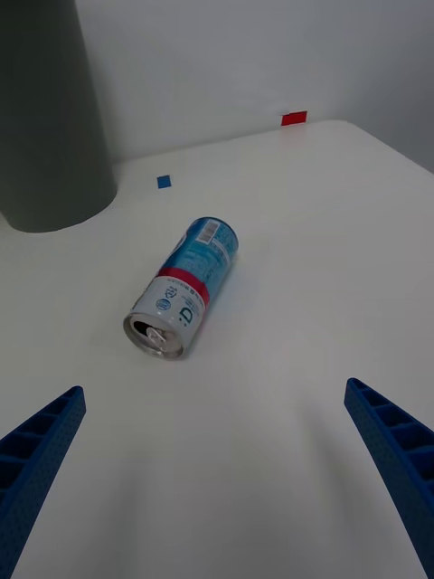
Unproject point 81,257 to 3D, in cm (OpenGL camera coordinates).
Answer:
(-14.9, 4.0, -40.2)

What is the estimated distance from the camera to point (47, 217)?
0.437m

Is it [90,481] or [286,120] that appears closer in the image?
[90,481]

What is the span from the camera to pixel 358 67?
56.6 centimetres

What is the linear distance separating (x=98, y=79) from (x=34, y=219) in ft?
0.754

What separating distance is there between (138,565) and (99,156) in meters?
0.424

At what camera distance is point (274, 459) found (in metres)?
0.223

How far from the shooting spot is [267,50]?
1.719 ft

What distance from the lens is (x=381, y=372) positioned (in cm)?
25.7

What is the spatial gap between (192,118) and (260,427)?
0.499m

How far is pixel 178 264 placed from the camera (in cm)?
29.0

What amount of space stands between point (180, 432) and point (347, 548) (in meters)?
0.116

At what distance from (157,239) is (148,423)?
0.735 feet

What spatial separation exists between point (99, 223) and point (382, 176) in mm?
370

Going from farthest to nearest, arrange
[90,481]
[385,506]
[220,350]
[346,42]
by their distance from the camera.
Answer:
[346,42]
[220,350]
[90,481]
[385,506]

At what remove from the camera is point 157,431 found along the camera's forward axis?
24.4 centimetres

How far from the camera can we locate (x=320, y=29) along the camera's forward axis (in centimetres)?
51.9

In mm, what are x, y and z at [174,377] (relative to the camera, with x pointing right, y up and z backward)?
(-30, -66, -274)

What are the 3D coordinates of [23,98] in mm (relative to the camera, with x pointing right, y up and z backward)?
(-186, 191, -345)

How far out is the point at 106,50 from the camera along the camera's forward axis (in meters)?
0.481

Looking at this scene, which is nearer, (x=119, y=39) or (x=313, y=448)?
(x=313, y=448)

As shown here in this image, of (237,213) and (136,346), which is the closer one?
(136,346)

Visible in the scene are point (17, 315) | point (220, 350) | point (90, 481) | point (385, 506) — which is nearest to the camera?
point (385, 506)
